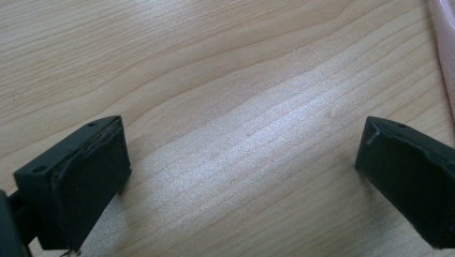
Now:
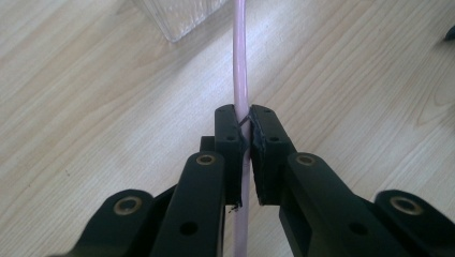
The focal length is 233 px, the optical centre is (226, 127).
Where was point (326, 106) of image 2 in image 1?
out of view
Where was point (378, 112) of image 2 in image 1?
out of view
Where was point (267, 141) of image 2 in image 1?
on the gripper
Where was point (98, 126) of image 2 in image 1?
out of view
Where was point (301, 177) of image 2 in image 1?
on the gripper
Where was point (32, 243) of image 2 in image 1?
[60, 25]
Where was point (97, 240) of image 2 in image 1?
on the gripper
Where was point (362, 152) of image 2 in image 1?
out of view
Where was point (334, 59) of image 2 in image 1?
out of view
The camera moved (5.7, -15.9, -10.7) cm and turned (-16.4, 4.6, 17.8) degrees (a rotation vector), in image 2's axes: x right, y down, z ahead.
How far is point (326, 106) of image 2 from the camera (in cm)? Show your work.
Match in image 1: out of view, so can't triangulate
Estimated depth ≈ 22.3 cm
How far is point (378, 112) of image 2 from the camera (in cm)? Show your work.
Match in image 1: out of view, so can't triangulate
Estimated depth ≈ 22.3 cm
